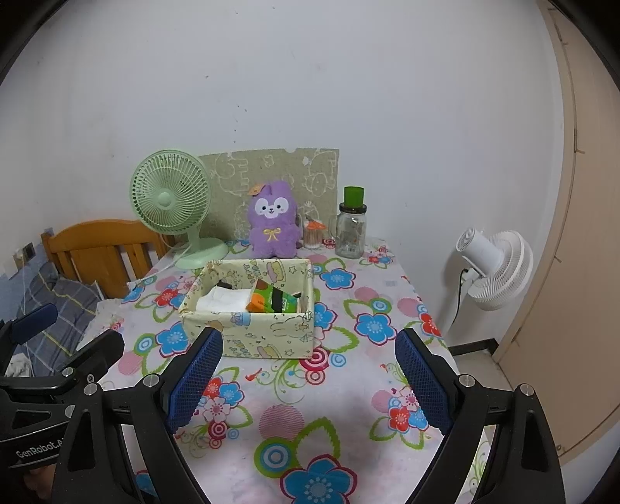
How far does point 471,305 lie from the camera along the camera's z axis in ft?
3.09

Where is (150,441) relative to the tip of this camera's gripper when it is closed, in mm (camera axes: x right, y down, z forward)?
(-45, 13, -87)

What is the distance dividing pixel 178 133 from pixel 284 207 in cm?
42.1

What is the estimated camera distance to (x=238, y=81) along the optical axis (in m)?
0.51

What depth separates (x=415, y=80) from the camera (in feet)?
1.64

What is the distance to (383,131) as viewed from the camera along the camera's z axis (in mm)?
594

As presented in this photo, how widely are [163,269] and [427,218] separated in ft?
2.77

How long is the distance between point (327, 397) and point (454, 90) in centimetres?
88.6

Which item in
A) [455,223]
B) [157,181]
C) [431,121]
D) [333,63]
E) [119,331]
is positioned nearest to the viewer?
[119,331]

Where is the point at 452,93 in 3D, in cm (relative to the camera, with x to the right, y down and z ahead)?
(45.9, -54.8, 50.5)

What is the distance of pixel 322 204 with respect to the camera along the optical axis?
0.71m

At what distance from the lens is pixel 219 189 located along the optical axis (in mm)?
677

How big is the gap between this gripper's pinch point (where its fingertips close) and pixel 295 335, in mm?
199

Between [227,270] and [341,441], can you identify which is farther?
[227,270]

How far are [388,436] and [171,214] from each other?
0.59m

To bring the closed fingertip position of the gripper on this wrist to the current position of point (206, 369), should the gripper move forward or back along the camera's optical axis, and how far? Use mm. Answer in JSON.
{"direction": "back", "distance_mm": 38}

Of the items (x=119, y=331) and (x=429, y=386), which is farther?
(x=119, y=331)

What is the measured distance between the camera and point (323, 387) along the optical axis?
0.31 m

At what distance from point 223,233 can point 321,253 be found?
13.14 inches

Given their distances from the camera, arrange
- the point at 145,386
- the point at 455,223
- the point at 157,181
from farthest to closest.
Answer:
the point at 455,223 > the point at 157,181 > the point at 145,386

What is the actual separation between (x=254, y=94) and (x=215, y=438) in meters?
0.77

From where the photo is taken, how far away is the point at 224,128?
58.2cm

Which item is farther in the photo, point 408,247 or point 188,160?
point 408,247

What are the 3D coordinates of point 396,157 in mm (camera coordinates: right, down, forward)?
(265, -325, 632)

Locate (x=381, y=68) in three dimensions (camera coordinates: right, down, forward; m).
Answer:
(0.211, -0.569, 0.488)

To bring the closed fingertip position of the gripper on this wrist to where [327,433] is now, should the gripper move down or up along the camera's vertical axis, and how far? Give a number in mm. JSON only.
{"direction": "down", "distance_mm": 174}

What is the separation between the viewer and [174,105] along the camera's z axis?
524 millimetres
